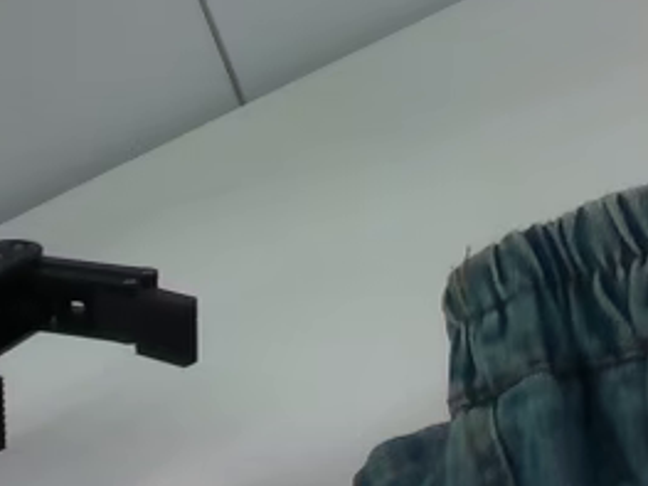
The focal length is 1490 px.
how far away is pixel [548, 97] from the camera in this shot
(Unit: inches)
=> 29.0 in
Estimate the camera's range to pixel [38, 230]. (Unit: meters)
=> 0.833 m
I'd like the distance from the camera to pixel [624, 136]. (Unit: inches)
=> 26.0 in
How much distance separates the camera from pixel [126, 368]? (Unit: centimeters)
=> 62.9 cm
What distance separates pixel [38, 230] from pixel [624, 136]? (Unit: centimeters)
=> 34.0 cm
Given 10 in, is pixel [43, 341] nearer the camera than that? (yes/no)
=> no
